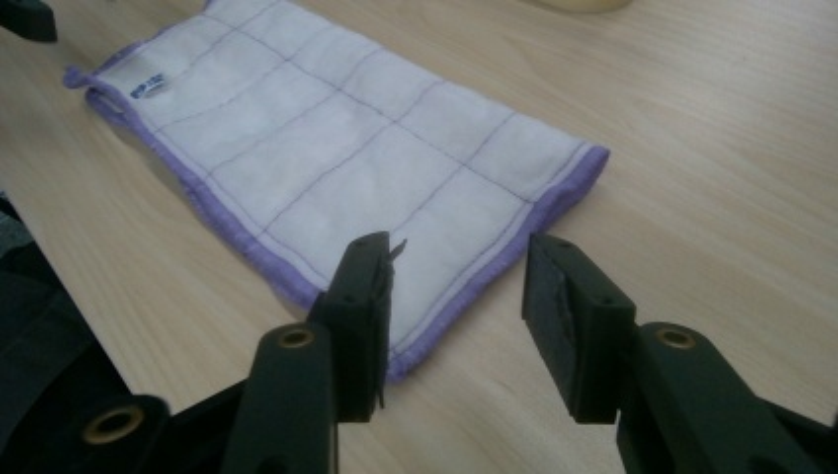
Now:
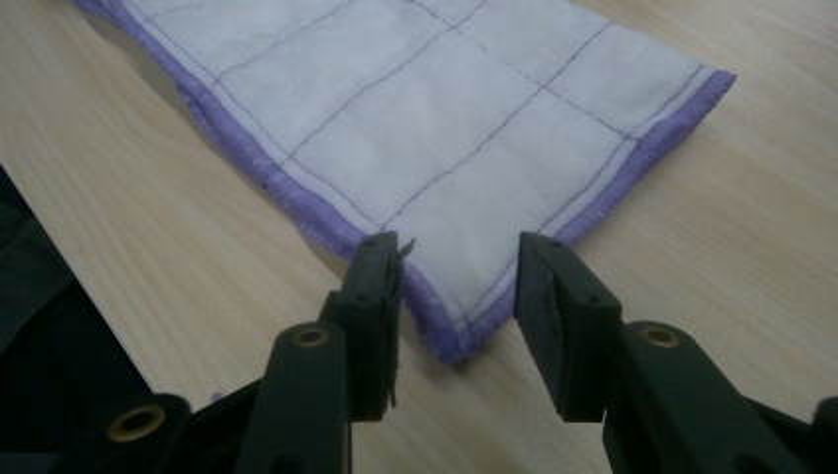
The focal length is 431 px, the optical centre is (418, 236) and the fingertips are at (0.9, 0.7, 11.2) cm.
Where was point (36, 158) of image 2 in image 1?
[68, 241]
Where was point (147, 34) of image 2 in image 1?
[157, 141]
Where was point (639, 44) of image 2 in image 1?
[534, 128]
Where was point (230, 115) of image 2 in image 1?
[218, 200]
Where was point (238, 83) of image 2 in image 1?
[226, 175]
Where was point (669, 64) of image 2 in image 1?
[556, 142]
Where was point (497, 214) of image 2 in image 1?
[422, 267]
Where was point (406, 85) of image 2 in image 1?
[355, 170]
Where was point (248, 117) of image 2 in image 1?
[232, 201]
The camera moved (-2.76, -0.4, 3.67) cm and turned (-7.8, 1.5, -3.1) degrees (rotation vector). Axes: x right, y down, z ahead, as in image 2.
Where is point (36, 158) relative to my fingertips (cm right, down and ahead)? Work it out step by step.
Match in image 1: (68, 241)
Lens distortion: small, but the parallax is too slight for a reliable depth
Estimated depth ~ 16.1 cm
Right of the camera = (x - centre x) * depth / focal length = (36 - 418) * 16.1 / 431 = -14.3 cm
Down from the camera = (y - centre y) * depth / focal length = (158 - 236) * 16.1 / 431 = -2.9 cm
From the fingertips = (right, down, depth) - fingertips = (-14.3, -2.9, 16.1) - (0.9, 0.7, 11.2) = (-15.2, -3.6, 4.9) cm
If I closed now, would that point be between the fingertips? no
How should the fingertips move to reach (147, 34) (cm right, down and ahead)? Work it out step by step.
Match in image 1: (157, 141)
Lens distortion: small
Corrected for the turn = (157, 141) rotated by (7.8, -1.5, 3.1) degrees = (137, 60)
Shift in y = 60 - 34 = 26 px
Pixels from centre = 60 - 236 = -176 px
Depth = (focal length * move down - pixels from centre * move ahead) / shift = (431 * (-0.4) - (-176) * 3.67) / 26 = (-172.4 - (-645.92)) / 26 = 473.52 / 26 = 18.2 cm
Right of the camera ~ -11.6 cm
Down from the camera ~ -8.6 cm
From the fingertips = (right, down, depth) - fingertips = (-11.6, -8.6, 18.2) - (0.9, 0.7, 11.2) = (-12.5, -9.3, 7.0) cm
If I closed now, would that point be between the fingertips? no
